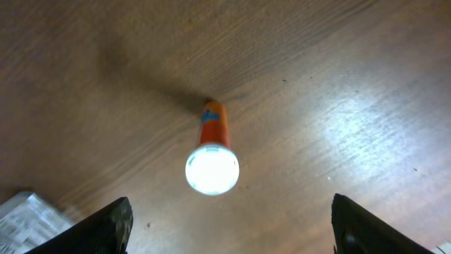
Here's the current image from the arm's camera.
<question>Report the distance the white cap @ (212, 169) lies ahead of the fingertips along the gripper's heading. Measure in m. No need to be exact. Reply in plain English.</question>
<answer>Counting only the direction the gripper points, the white cap @ (212, 169) is ahead of the jaw tips by 0.05 m.</answer>
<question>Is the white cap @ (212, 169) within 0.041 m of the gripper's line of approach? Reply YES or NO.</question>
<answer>YES</answer>
